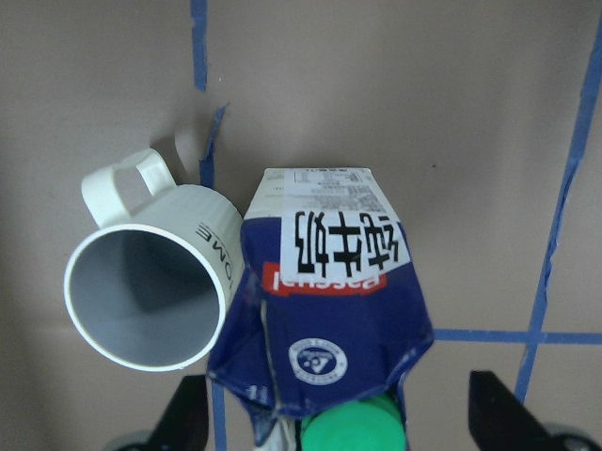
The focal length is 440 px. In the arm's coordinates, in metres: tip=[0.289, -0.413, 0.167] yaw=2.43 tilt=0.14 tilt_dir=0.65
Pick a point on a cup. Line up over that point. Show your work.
Cup: pixel (151, 281)
Spot straight below the gripper: (325, 251)
Error right in the picture: about -0.116 m
Error up in the picture: about -0.011 m
Picture right, in the arm's axes = (cos(yaw), sin(yaw)) = (cos(2.43), sin(2.43)) = (-0.757, 0.653)
Picture up, in the arm's axes = (-sin(yaw), cos(yaw)) = (-0.653, -0.757)
Move = error right * picture right + error up * picture up = -0.116 * (-0.757, 0.653) + (-0.011) * (-0.653, -0.757) = (0.095, -0.067) m
New position = tip + move = (0.289, -0.413) + (0.095, -0.067) = (0.384, -0.480) m
Length of the move = sqrt(0.095^2 + (-0.067)^2) = 0.116 m
Lined up already (within 0.02 m)? 0.116 >= 0.02, so no
